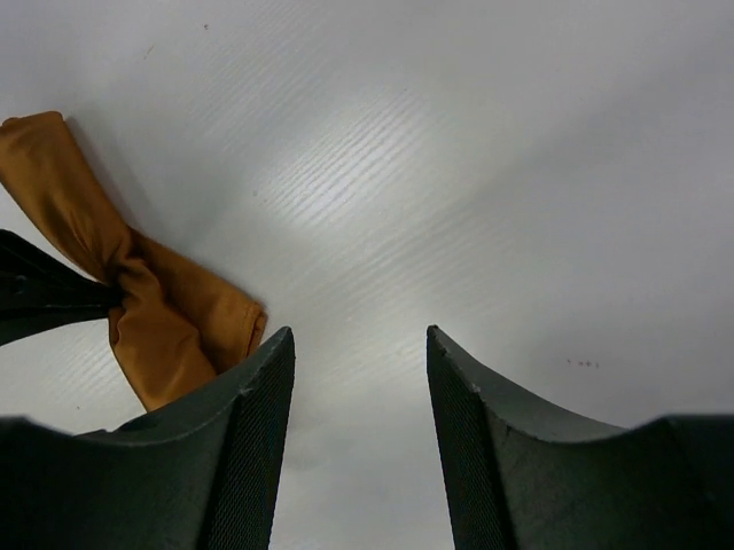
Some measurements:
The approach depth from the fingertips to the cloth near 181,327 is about 7.6 centimetres.
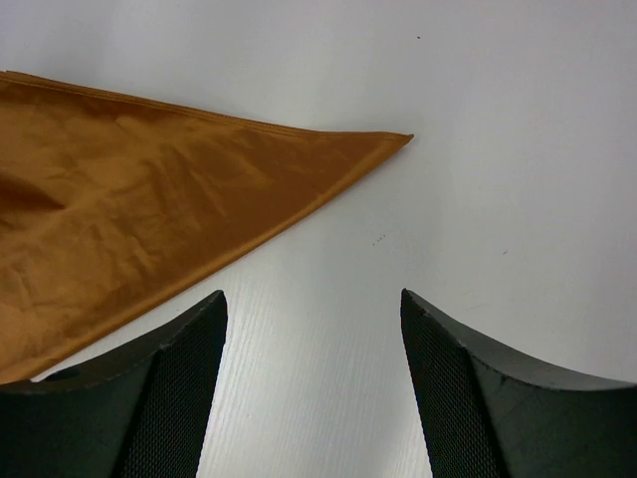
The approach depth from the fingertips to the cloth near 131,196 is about 21.1 centimetres.
